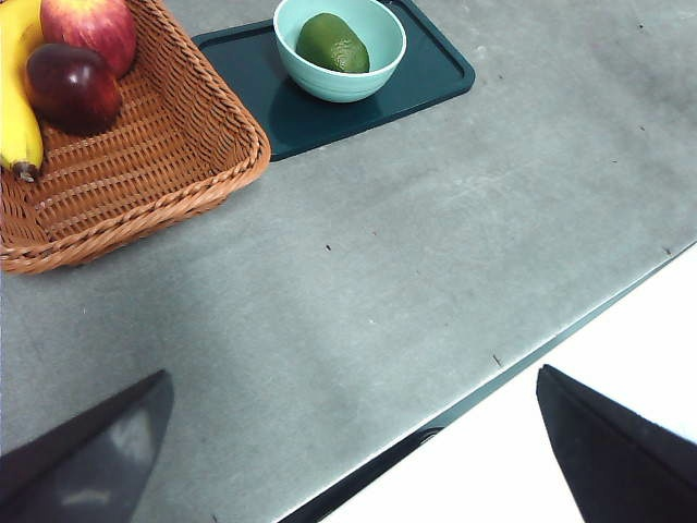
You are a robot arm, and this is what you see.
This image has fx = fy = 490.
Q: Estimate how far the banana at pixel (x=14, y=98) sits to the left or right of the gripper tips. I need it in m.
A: 0.249 meters left.
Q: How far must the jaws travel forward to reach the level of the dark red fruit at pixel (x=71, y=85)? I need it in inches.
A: 10.7 inches forward.
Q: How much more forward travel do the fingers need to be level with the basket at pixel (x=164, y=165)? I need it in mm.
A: That'd be 298 millimeters.
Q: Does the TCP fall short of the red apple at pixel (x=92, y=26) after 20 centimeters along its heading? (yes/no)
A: Yes
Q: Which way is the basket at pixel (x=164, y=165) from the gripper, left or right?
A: Left.
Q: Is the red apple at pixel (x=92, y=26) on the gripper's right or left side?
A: Pretty sure it's left.
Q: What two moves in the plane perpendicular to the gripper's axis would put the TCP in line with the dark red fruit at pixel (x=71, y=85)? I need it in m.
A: You'd move 0.205 meters left and 0.065 meters up.
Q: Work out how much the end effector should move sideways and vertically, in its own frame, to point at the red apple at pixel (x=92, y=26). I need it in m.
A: Move the gripper 0.203 meters left and 0.107 meters up.
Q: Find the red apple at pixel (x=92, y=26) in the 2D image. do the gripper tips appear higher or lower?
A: The gripper tips are lower in the 2D image.
